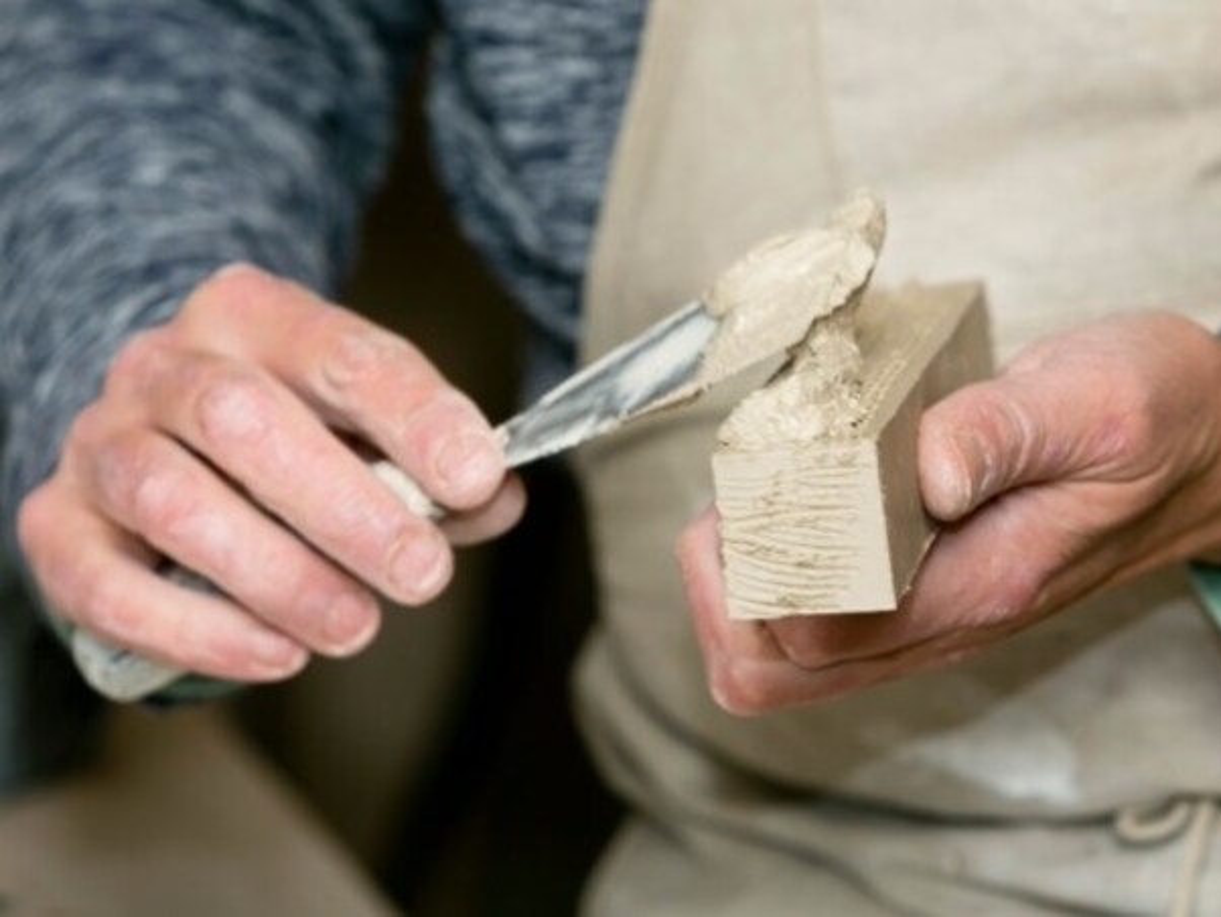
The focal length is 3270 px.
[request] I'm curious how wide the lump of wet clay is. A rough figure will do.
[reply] Around 0.04 m across.
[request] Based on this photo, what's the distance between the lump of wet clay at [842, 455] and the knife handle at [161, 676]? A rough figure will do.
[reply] I get 0.23 m.
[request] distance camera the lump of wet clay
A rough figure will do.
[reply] Looks like 0.64 m.
